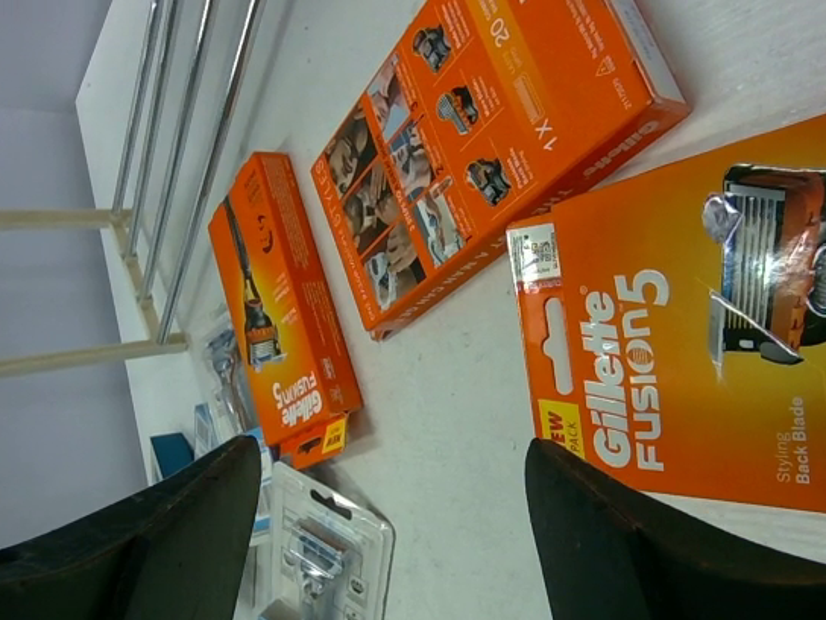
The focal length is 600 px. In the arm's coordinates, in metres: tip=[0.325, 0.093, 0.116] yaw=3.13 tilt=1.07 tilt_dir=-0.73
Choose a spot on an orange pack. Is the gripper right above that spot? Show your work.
Orange pack: at (717, 365)
Where the gripper would land: (602, 378)
Gap right in the image ≈ 0.037 m
Gap up in the image ≈ 0.012 m
Image right, in the arm's axes = (cos(yaw), sin(yaw)) = (cos(3.13), sin(3.13)) = (-1.000, 0.012)
Image up, in the arm's axes = (-sin(yaw), cos(yaw)) = (-0.012, -1.000)
Move = gap right × image right + gap up × image up = 0.037 × (-1.000, 0.012) + 0.012 × (-0.012, -1.000) = (-0.037, -0.012) m
Goal = tip + move = (0.325, 0.093) + (-0.037, -0.012) = (0.288, 0.081) m
Length of the move = √((-0.037)² + (-0.012)²) = 0.039 m
Lined up (within 0.02 m)? 0.039 ≥ 0.02, so no
